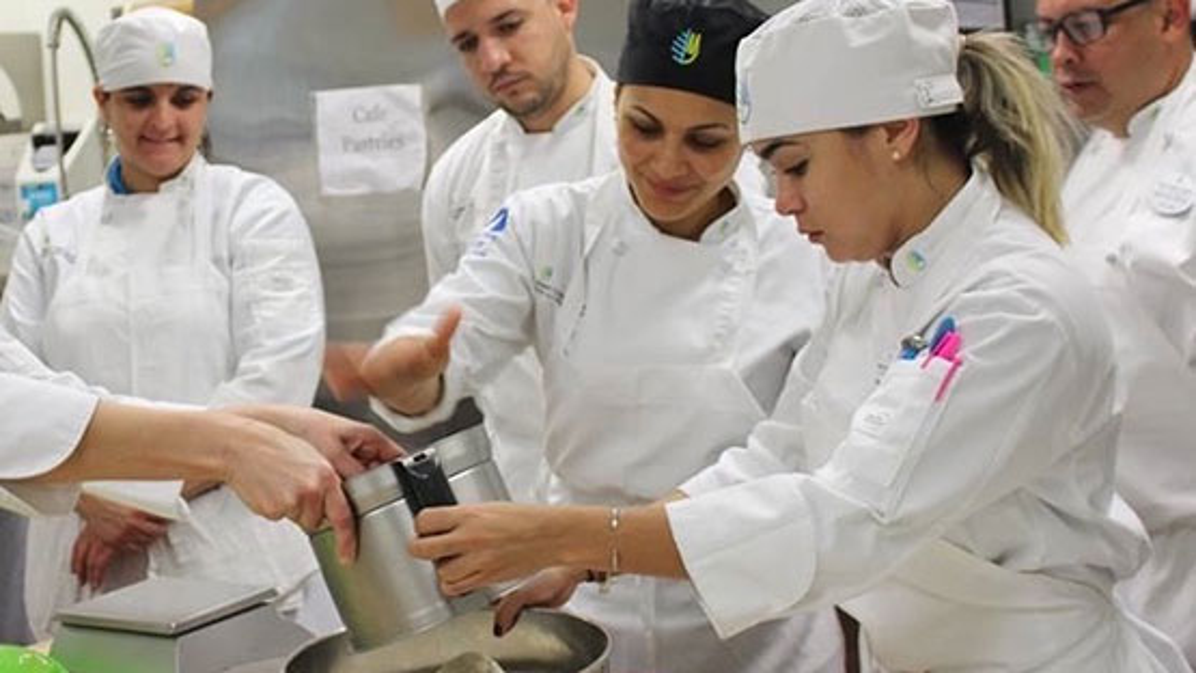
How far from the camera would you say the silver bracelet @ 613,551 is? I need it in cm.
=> About 202.5 centimetres.
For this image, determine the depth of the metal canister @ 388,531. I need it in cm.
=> About 191.5 centimetres.
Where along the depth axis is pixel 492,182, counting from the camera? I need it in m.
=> About 3.133 metres.
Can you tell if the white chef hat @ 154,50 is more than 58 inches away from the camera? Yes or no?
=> Yes.
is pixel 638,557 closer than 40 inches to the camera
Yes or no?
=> No.
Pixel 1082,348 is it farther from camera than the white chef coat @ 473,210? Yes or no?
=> No.
